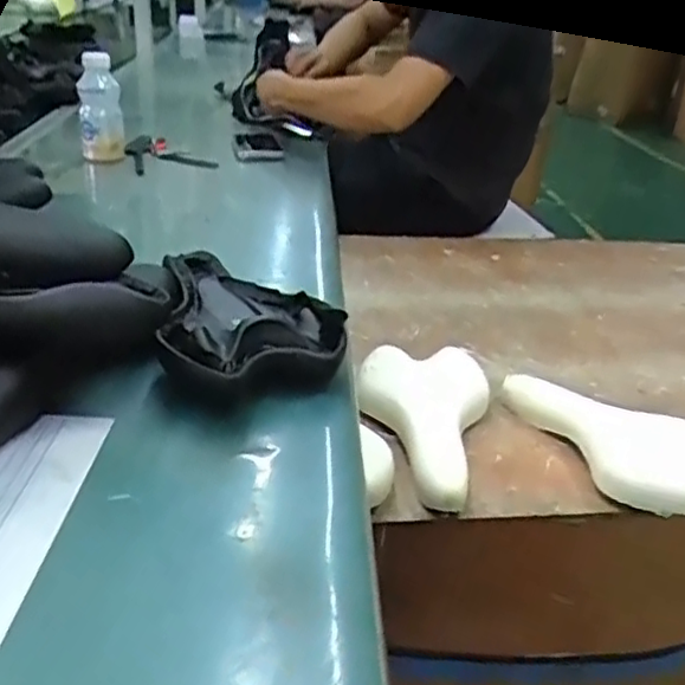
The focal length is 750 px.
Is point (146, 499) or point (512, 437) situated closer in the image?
point (146, 499)

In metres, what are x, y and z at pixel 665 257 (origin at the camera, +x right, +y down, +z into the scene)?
(0.654, -0.172, 1.519)

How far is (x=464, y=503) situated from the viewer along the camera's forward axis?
731 mm

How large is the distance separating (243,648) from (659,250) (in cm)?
136.9

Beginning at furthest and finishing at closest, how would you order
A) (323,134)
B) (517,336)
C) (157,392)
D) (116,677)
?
(323,134)
(517,336)
(157,392)
(116,677)

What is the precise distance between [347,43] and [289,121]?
44.4 cm

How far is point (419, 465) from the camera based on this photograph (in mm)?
788

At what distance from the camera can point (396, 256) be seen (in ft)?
4.825

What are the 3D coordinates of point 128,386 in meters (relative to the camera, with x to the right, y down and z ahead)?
(-0.170, 0.035, 0.595)

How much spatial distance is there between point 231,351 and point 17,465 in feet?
0.559

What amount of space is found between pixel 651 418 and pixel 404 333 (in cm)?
39.0

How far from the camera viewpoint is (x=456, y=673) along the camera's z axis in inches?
38.12

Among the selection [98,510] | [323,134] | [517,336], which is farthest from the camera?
[323,134]

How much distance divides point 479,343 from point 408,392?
0.925 feet

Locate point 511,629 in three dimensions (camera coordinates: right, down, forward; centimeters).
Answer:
(20.7, 35.2, 91.2)

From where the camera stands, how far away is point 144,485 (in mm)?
500

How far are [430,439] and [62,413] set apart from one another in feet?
1.320

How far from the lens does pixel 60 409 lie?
577 millimetres

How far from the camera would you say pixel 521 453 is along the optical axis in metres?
0.844

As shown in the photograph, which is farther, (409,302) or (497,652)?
(409,302)

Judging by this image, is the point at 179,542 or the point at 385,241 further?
the point at 385,241

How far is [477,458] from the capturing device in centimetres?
81.7

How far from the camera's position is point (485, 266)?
1.492 m
